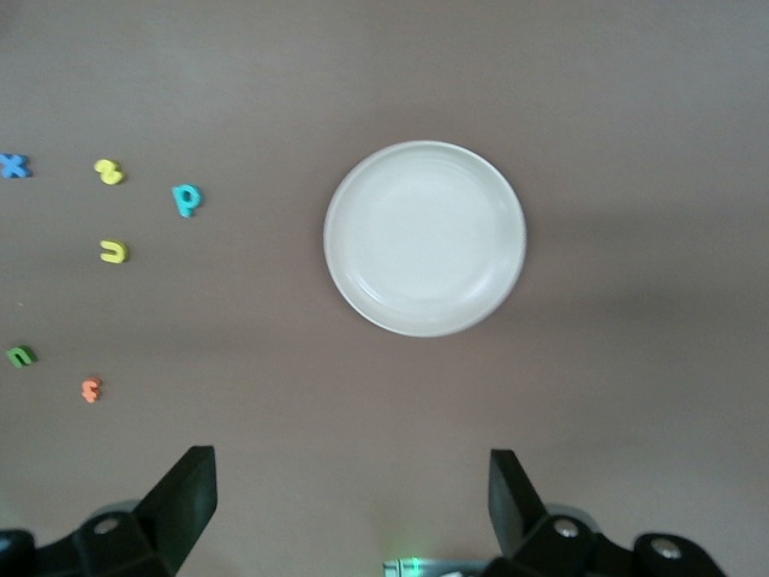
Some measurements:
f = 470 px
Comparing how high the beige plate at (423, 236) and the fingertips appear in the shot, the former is higher.
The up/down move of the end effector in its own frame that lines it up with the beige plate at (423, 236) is 78 mm up.
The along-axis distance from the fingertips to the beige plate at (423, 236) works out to 326 mm.
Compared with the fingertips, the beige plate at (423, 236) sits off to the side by 51 mm right.
